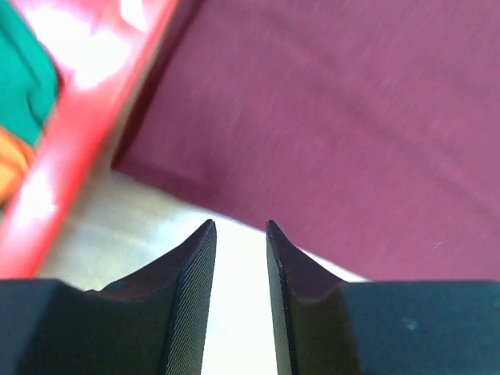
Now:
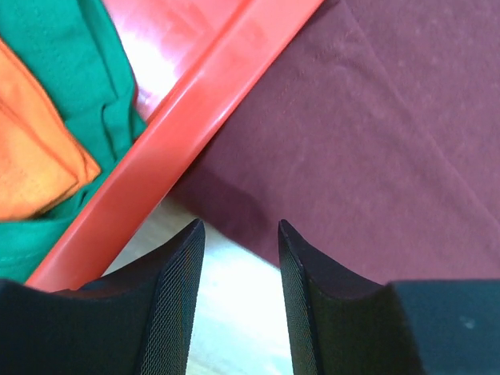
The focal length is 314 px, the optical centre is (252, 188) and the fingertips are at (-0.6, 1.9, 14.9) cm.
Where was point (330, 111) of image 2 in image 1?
[255, 65]
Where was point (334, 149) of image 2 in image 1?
[266, 102]
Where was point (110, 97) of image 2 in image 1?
[31, 85]
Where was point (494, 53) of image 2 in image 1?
out of view
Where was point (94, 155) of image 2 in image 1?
[32, 143]
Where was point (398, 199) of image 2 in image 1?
[337, 138]
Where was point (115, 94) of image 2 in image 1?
[36, 81]
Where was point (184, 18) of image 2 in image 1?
out of view
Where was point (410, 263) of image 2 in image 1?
[358, 196]
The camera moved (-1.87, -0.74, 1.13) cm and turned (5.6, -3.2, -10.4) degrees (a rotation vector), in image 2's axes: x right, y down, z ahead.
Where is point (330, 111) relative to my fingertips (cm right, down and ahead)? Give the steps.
Same point in image 1: (255, 65)
Lens distortion: small
With the camera's turn undone = (255, 65) rotated by (-5.6, 3.2, 10.4) degrees = (291, 103)
Shift in x = 291 - 330 = -39 px
Pixels from centre = 291 - 252 = 39 px
Depth = (focal length · move right - pixels from centre · move ahead) / shift = (314 · (-1.87) - 39 · 1.13) / (-39) = (-587.18 - 44.07) / (-39) = -631.25 / (-39) = 16.2 cm
Right of the camera = (x - centre x) · depth / focal length = (330 - 252) · 16.2 / 314 = 4.0 cm
Down from the camera = (y - centre y) · depth / focal length = (111 - 188) · 16.2 / 314 = -4.0 cm
From the fingertips = (right, down, depth) - fingertips = (4.0, -4.0, 16.2) - (-0.6, 1.9, 14.9) = (4.6, -5.9, 1.3) cm
Between the fingers? no
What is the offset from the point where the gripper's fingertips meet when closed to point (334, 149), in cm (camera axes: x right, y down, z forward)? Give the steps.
Same point in image 1: (266, 102)
Lens distortion: small
With the camera's turn undone = (266, 102) rotated by (-5.6, 3.2, 10.4) degrees = (295, 139)
Shift in x = 295 - 334 = -39 px
Pixels from centre = 295 - 252 = 43 px
Depth = (focal length · move right - pixels from centre · move ahead) / shift = (314 · (-1.87) - 43 · 1.13) / (-39) = (-587.18 - 48.59) / (-39) = -635.77 / (-39) = 16.3 cm
Right of the camera = (x - centre x) · depth / focal length = (334 - 252) · 16.3 / 314 = 4.3 cm
Down from the camera = (y - centre y) · depth / focal length = (149 - 188) · 16.3 / 314 = -2.0 cm
From the fingertips = (right, down, depth) - fingertips = (4.3, -2.0, 16.3) - (-0.6, 1.9, 14.9) = (4.9, -3.9, 1.4) cm
Between the fingers? no
